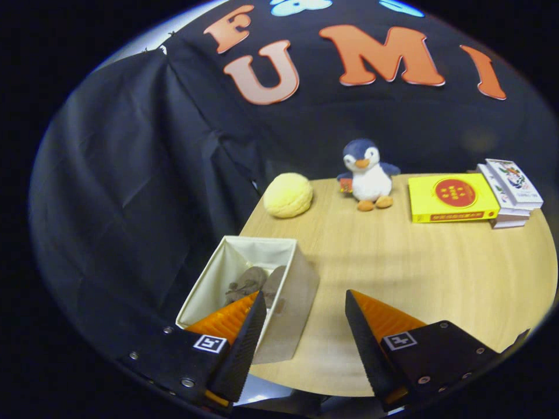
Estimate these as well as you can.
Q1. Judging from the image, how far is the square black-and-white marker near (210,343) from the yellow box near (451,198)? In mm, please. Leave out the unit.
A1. 595

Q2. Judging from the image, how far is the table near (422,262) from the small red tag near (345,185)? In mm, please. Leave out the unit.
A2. 339

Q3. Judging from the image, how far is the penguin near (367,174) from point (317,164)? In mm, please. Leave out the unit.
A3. 373

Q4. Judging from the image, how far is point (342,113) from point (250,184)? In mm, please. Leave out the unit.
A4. 657

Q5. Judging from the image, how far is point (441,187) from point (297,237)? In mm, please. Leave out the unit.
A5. 477

